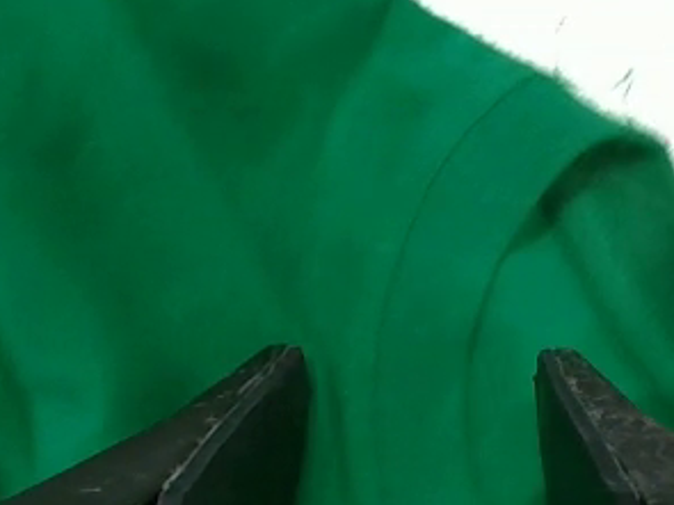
the depth at the spot at (341,446)? Measure in inches. No need to be exact. Roughly 6 in from the viewpoint.
The spot at (485,60) from the spot at (135,311), distance? Measure in inches. No need to be exact. That's roughly 3 in.
quick q: the spot at (512,284) under 2.6 in from the cam? No.
How far would I have to move to get from the spot at (341,446) to the spot at (161,193) in a straight line? Measure in inches. No need to be exact. My estimate is 2 in.
